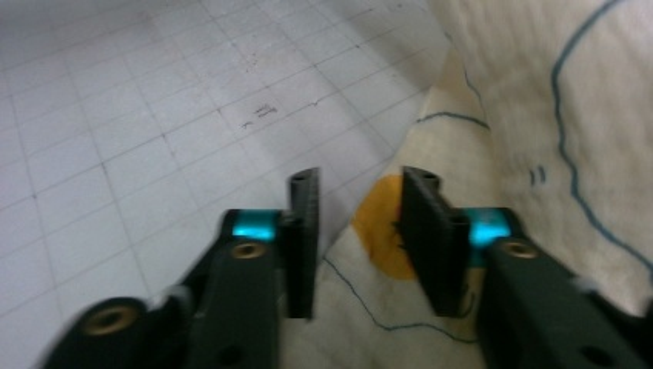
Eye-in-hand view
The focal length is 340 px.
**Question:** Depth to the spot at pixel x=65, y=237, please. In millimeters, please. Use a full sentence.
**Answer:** Along the camera's viewing axis, the spot at pixel x=65, y=237 is 111 millimeters out.

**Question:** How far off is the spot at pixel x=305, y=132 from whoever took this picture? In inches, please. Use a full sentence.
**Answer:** The camera sees the spot at pixel x=305, y=132 at a depth of 5 inches.

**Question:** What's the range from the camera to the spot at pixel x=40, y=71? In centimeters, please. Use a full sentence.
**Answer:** The z-distance from the camera to the spot at pixel x=40, y=71 is 15 centimeters.

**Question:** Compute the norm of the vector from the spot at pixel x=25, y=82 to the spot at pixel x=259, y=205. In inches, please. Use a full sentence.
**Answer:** The spot at pixel x=25, y=82 and the spot at pixel x=259, y=205 are 5 inches apart.

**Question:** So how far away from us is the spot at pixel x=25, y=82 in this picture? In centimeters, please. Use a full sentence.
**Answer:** The spot at pixel x=25, y=82 lies at roughly 15 centimeters from the camera.

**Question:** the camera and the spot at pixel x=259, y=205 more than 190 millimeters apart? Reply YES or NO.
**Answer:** NO

